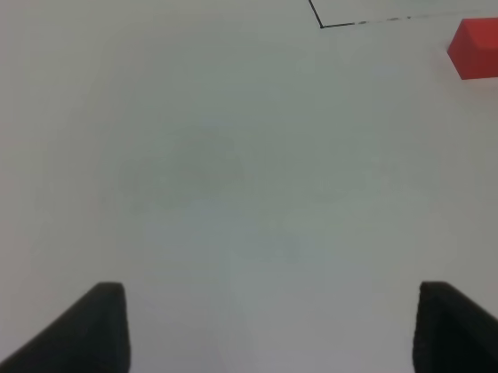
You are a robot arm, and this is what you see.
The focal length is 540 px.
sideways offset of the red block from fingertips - 18.8cm right
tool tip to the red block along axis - 36.8cm
